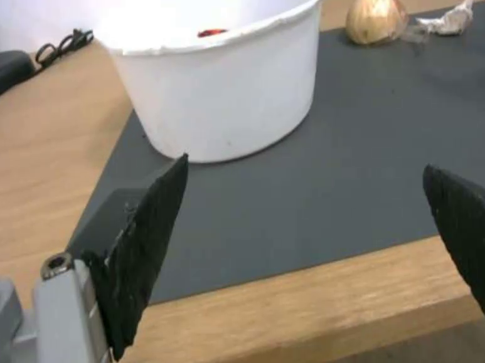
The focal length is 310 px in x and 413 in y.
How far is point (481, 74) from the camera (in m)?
0.33
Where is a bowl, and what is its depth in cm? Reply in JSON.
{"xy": [221, 66], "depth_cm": 22.5}
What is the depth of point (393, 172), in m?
0.24
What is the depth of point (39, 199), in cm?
27.3
